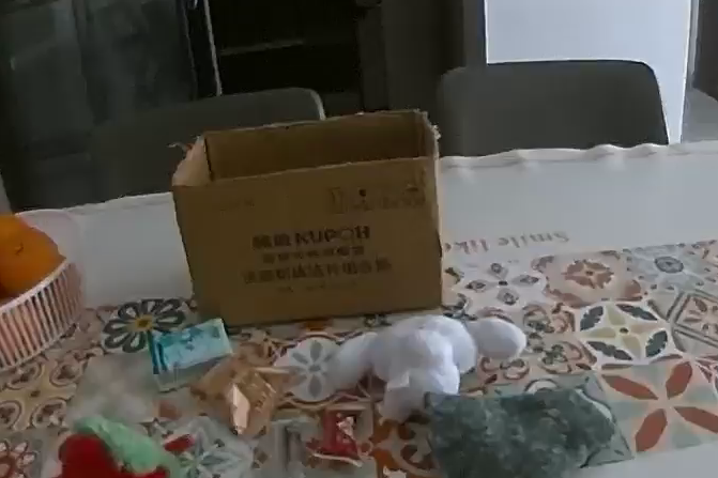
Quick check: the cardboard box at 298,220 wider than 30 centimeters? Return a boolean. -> false
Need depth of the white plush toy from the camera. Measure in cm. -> 47.7 centimeters
